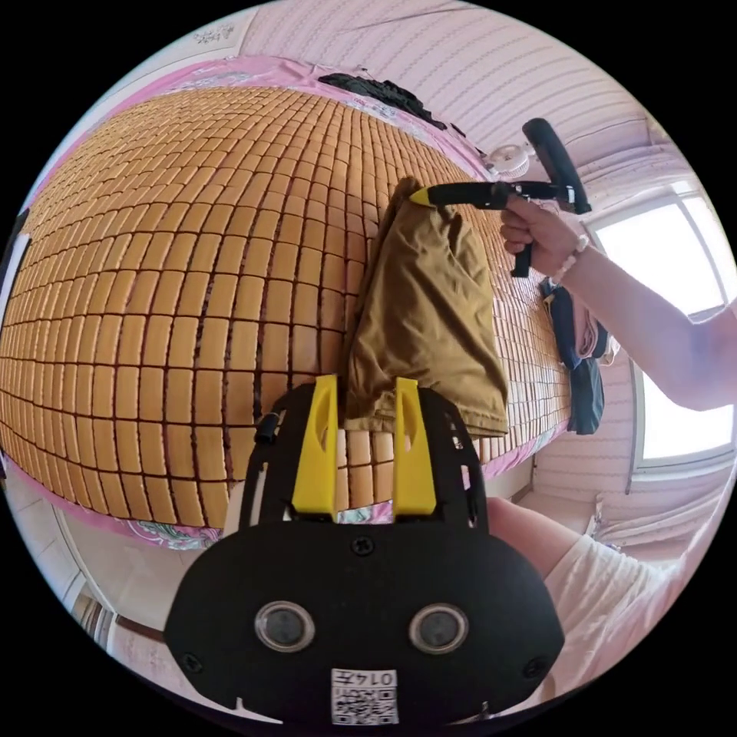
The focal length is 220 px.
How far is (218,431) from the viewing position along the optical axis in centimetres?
14.6

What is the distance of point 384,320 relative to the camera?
0.21 metres

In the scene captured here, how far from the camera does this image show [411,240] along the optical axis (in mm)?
214

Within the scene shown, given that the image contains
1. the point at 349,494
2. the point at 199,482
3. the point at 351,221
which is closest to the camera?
the point at 199,482

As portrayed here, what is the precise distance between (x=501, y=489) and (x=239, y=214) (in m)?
2.05

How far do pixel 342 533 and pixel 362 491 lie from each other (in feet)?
0.56

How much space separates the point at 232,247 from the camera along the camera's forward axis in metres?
0.16

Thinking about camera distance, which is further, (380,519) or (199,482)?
(380,519)

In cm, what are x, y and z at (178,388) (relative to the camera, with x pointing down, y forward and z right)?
(1.0, 13.3, -15.6)

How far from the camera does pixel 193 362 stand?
14.2 centimetres

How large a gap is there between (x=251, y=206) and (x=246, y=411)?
0.22 metres

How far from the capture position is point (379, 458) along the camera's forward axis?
8.50 inches

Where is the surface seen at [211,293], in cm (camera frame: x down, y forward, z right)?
(-7.4, 15.2, -14.1)

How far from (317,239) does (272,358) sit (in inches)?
5.71

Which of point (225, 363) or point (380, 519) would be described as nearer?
point (225, 363)

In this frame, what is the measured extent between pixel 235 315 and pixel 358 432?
0.522 feet

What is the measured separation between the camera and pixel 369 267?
9.03 inches

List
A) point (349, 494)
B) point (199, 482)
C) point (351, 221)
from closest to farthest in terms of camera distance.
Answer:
point (199, 482) < point (349, 494) < point (351, 221)

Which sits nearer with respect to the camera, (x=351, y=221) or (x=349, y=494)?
(x=349, y=494)

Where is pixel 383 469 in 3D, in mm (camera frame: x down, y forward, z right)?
(98, 216, 14)

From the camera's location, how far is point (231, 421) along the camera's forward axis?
153 millimetres

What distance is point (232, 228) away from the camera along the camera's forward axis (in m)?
0.16

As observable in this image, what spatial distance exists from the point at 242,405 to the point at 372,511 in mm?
173
